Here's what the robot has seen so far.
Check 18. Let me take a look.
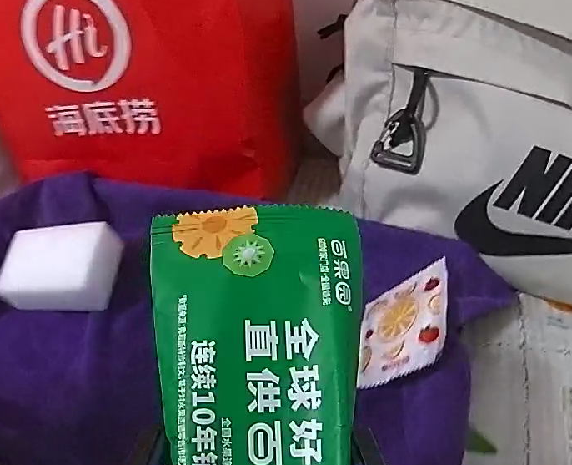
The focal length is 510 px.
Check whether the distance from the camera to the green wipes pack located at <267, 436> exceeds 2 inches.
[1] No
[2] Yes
2
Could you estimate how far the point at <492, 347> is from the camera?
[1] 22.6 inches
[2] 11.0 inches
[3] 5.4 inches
2
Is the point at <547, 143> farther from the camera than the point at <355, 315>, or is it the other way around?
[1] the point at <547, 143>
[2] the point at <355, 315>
1
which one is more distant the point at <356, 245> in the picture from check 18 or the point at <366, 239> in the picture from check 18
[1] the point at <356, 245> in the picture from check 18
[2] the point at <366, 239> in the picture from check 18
2
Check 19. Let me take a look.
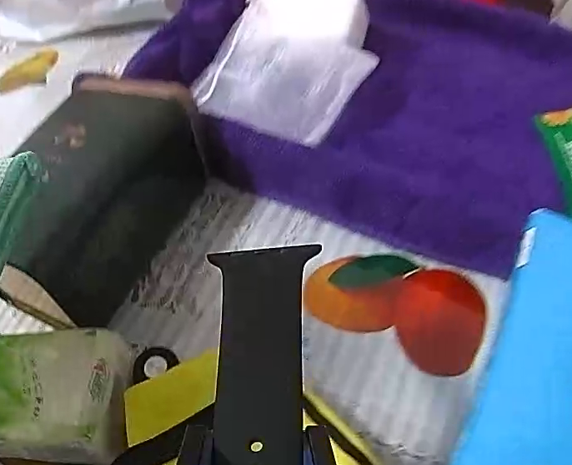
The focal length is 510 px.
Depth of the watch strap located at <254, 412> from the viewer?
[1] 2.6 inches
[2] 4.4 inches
2
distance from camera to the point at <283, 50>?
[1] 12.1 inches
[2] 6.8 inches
1
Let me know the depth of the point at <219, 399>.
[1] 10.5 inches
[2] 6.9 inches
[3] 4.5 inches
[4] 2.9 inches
3
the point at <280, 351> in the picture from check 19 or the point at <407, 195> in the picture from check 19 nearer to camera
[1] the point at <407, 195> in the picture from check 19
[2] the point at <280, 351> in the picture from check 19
2
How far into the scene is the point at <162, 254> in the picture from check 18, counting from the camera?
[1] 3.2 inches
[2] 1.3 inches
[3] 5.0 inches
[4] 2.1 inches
3
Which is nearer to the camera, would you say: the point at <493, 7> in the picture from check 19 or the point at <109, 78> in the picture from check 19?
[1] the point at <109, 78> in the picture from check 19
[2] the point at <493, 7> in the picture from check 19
1
